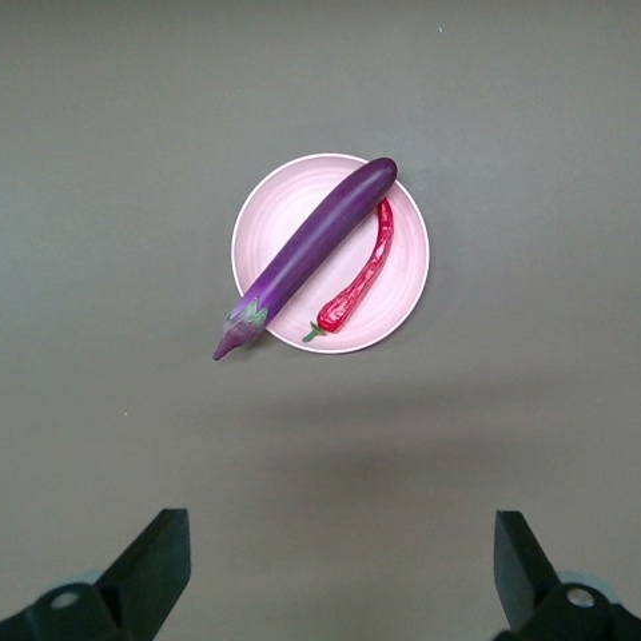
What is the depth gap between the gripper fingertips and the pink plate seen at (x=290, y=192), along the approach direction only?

Roughly 14.8 in ahead of the tips.

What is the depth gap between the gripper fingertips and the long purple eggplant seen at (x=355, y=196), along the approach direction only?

Roughly 12.5 in ahead of the tips.

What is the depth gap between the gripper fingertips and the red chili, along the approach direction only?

Roughly 14.1 in ahead of the tips.

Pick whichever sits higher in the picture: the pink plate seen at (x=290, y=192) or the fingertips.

The pink plate seen at (x=290, y=192) is higher in the picture.

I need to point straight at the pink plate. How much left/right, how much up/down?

3.1 in left and 6.5 in up should do it.

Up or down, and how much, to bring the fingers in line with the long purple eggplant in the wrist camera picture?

The long purple eggplant is 6.0 in up.

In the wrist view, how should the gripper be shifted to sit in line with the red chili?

About 1.3 in left and 1.6 in up.

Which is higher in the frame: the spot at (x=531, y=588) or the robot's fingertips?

In the frame, the robot's fingertips appear higher than the spot at (x=531, y=588).

